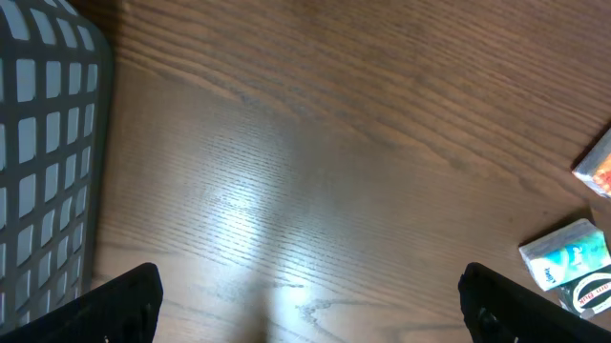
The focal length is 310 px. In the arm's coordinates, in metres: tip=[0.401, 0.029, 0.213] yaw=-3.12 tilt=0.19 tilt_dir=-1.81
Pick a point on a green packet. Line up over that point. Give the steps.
Green packet: at (567, 253)
Where the gripper would land: (295, 147)
Error right in the picture ~ 0.288 m
Error up in the picture ~ -0.109 m
Picture right, in the arm's axes = (cos(yaw), sin(yaw)) = (cos(-3.12), sin(-3.12)) = (-1.000, -0.022)
Picture up, in the arm's axes = (-sin(yaw), cos(yaw)) = (0.022, -1.000)
Move = error right * picture right + error up * picture up = 0.288 * (-1.000, -0.022) + (-0.109) * (0.022, -1.000) = (-0.290, 0.103) m
New position = tip + move = (0.401, 0.029) + (-0.290, 0.103) = (0.111, 0.132) m
Length of the move = sqrt((-0.290)**2 + 0.103**2) = 0.308 m
Already lined up (within 0.02 m)? 0.308 >= 0.02, so no
